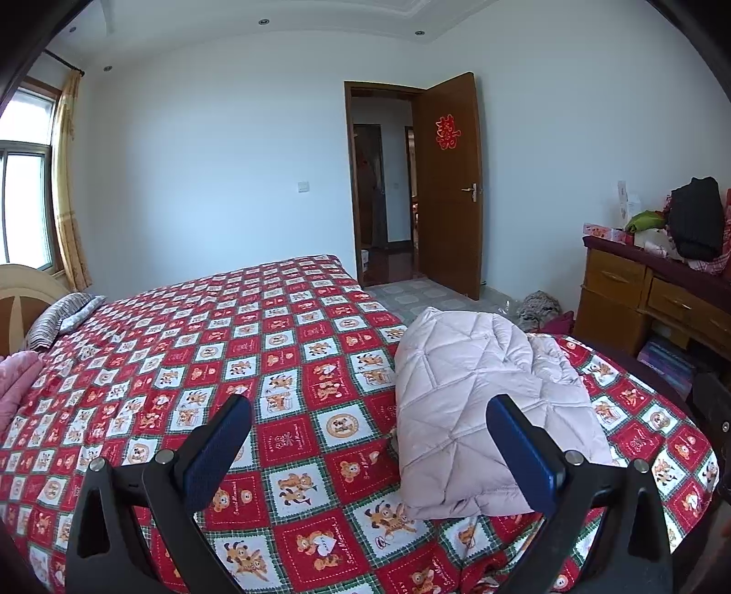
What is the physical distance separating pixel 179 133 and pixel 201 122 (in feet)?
0.705

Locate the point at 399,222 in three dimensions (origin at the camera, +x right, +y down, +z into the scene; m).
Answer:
(0.501, -1.498, 4.365)

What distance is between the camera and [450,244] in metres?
2.527

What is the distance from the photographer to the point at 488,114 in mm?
1685

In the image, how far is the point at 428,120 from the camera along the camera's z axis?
2228mm

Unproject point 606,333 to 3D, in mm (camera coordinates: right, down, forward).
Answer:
(972, 73, 848)

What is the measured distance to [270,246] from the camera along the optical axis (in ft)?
7.517

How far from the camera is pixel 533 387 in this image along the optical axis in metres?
0.290

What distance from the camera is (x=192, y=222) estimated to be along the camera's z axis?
1.933 meters

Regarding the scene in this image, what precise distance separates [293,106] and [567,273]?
2508mm

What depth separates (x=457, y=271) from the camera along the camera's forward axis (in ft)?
8.308

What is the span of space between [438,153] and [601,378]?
8.105 ft

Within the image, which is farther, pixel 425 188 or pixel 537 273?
pixel 425 188

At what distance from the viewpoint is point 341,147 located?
86.36 inches

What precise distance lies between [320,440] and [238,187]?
227.6 centimetres

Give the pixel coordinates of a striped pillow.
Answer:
(60, 315)

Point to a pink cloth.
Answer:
(18,384)

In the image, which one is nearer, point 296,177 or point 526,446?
point 526,446

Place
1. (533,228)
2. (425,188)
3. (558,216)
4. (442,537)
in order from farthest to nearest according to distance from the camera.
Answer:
(425,188) > (533,228) > (558,216) > (442,537)
